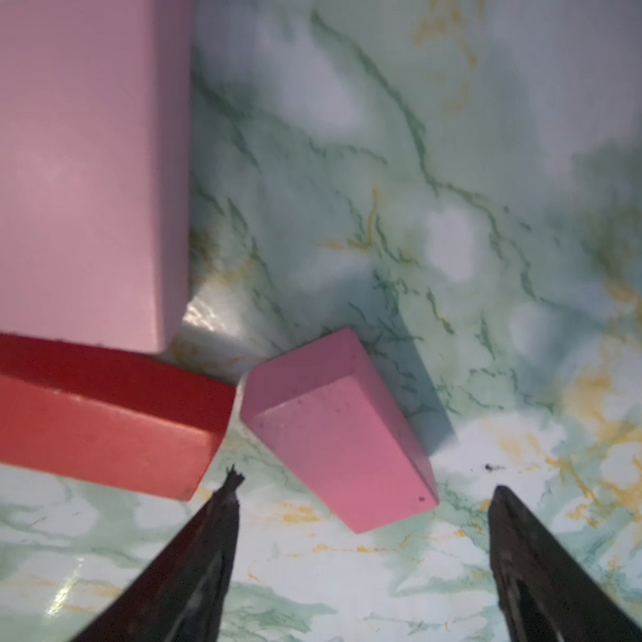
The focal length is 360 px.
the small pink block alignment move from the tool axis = Left 0.4 centimeters, then up 2.7 centimeters
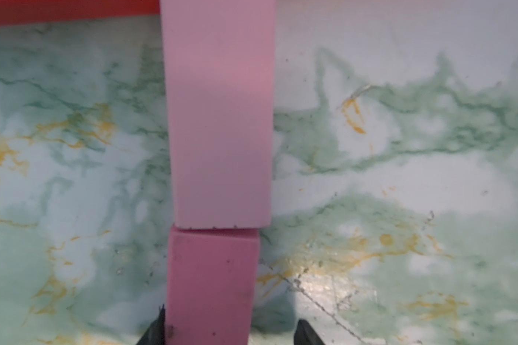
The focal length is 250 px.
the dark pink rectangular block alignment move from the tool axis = Left 0.5 centimeters, then up 2.0 centimeters
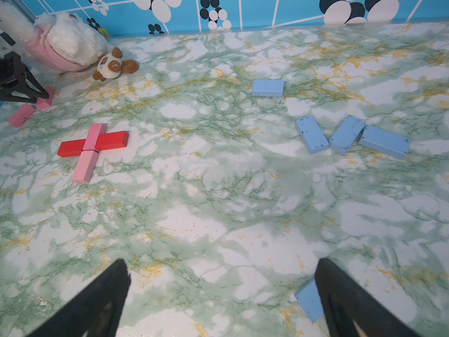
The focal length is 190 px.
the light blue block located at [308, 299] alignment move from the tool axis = Right 10.9 centimeters, then down 15.9 centimeters
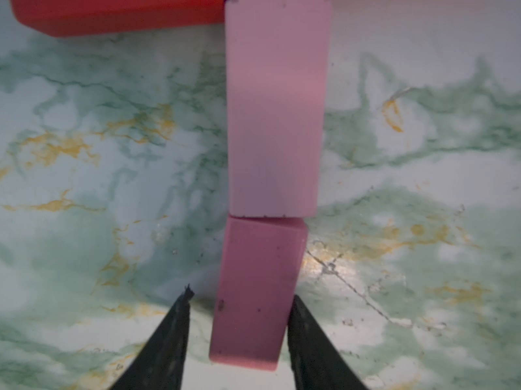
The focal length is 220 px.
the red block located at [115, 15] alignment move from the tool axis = Left 3.5 centimeters, then up 10.0 centimeters
